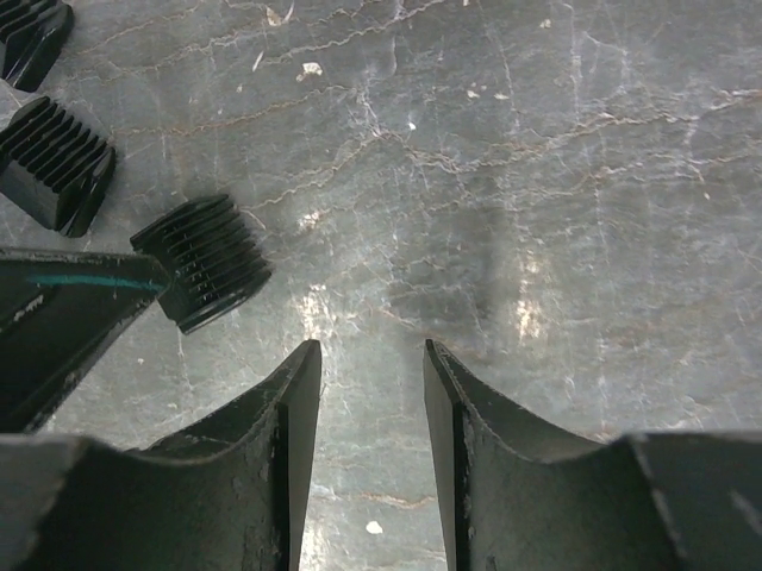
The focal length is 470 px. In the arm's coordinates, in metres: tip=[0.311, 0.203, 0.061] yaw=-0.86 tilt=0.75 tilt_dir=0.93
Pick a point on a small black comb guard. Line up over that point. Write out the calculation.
Small black comb guard: at (56, 165)
Going straight down, the gripper lands at: (396, 320)
Error right in the image: about -0.149 m
Error up in the image: about 0.066 m
Image right, in the arm's axes = (cos(yaw), sin(yaw)) = (cos(-0.86), sin(-0.86)) = (0.652, -0.758)
Image up, in the arm's axes = (-sin(yaw), cos(yaw)) = (0.758, 0.652)
Move = error right * image right + error up * image up = -0.149 * (0.652, -0.758) + 0.066 * (0.758, 0.652) = (-0.047, 0.156) m
Goal = tip + move = (0.311, 0.203) + (-0.047, 0.156) = (0.264, 0.359) m
Distance to move = sqrt((-0.047)^2 + 0.156^2) = 0.163 m
Lined up before moving (within 0.02 m)? 0.163 >= 0.02, so no
